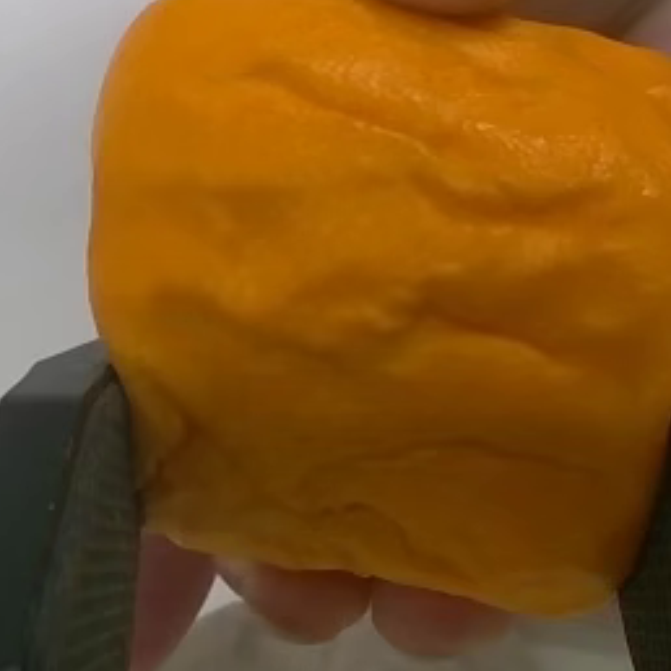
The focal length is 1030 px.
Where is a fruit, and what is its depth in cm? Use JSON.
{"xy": [407, 261], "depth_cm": 7.8}
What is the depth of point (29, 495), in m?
0.07
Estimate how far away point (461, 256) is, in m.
0.08
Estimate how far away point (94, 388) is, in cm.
8.6
